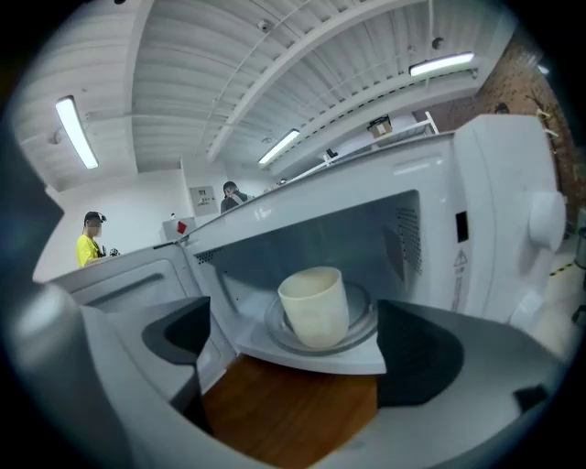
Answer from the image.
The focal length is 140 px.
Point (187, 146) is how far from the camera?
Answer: Approx. 77.2 in.
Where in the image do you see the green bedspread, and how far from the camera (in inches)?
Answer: No green bedspread in view.
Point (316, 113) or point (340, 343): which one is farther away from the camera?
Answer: Point (316, 113).
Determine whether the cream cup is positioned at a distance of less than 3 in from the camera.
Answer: No.
